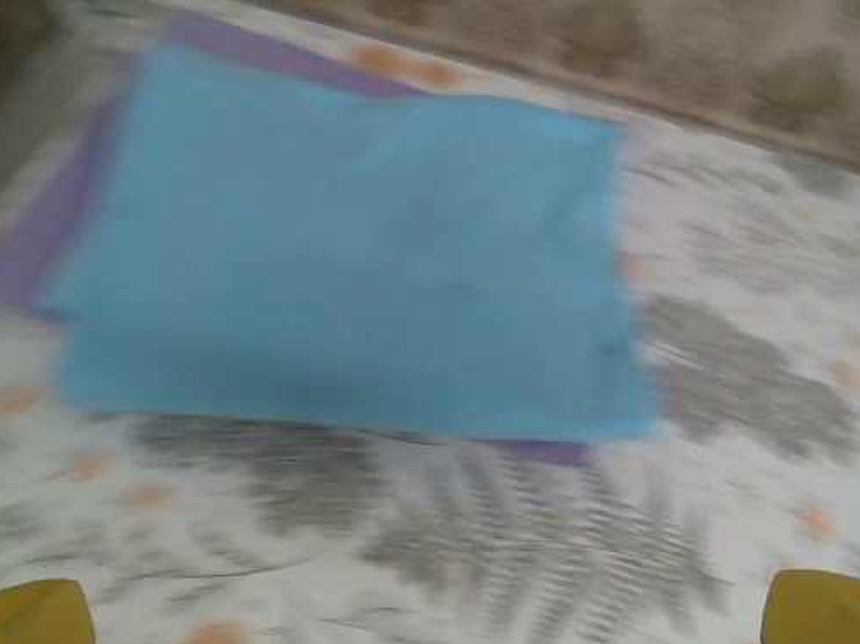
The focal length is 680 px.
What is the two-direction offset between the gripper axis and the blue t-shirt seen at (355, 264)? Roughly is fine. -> 3 centimeters to the left and 2 centimeters down.
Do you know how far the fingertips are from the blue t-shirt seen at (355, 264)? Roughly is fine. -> Around 22 centimeters.
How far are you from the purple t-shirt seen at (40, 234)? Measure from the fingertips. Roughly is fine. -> Around 29 centimeters.
